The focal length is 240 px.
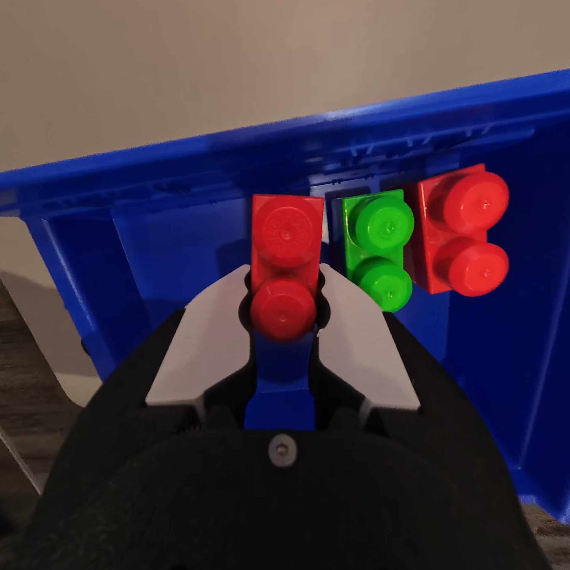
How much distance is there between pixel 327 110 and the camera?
0.533 ft

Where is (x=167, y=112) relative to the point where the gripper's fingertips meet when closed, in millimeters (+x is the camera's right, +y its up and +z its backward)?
(-82, 111, -23)

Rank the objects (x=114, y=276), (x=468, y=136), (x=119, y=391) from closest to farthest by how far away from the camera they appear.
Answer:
1. (x=119, y=391)
2. (x=468, y=136)
3. (x=114, y=276)

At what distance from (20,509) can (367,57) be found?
9.149ft

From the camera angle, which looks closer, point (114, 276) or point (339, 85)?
point (339, 85)

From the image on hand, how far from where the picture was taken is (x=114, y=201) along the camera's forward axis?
0.135 m

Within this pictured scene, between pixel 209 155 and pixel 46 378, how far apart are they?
1697mm

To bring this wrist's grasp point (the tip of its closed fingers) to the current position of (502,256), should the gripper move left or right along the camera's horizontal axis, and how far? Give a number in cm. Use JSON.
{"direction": "right", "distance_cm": 10.1}

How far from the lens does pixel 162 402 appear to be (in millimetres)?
61

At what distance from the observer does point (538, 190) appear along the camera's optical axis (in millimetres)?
119

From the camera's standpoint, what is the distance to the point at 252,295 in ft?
0.385

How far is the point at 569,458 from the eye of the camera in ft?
0.407

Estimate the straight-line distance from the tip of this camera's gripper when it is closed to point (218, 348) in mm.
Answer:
77

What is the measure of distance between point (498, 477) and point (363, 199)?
0.386 feet

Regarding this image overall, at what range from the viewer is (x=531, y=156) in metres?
0.119

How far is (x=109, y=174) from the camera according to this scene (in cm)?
9.1

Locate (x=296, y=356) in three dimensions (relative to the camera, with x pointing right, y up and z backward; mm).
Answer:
(10, -66, -223)

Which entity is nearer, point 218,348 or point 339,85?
point 218,348

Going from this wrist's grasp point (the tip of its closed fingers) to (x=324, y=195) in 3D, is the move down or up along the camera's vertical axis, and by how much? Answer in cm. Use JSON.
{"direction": "up", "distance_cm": 5.6}

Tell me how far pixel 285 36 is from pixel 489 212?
0.525 ft

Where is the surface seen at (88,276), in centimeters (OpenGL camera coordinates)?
(-13.6, 0.6, -16.6)

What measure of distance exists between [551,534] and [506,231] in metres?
2.415

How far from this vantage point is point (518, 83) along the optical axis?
0.071 metres

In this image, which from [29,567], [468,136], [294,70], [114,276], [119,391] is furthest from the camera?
[114,276]

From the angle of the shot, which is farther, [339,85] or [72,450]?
[339,85]

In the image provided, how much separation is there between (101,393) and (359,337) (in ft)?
0.252

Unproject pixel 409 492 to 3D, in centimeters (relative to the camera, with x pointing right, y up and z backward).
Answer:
(2.3, -3.8, -4.4)
